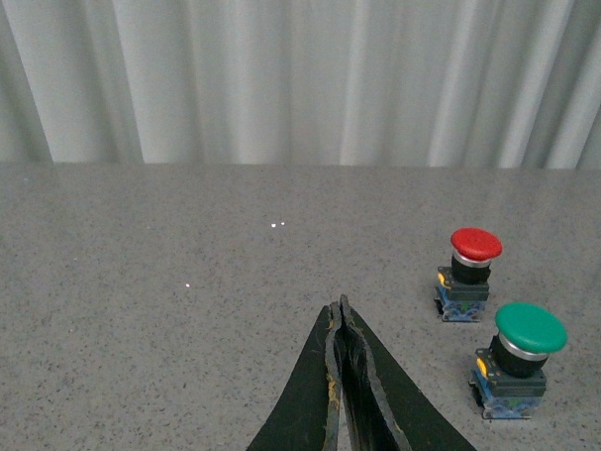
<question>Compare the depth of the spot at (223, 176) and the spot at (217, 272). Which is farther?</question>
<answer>the spot at (223, 176)</answer>
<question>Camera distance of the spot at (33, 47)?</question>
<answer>54.3cm</answer>
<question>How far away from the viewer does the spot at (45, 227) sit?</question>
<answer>47.0cm</answer>
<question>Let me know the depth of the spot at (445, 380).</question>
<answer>28.5cm</answer>
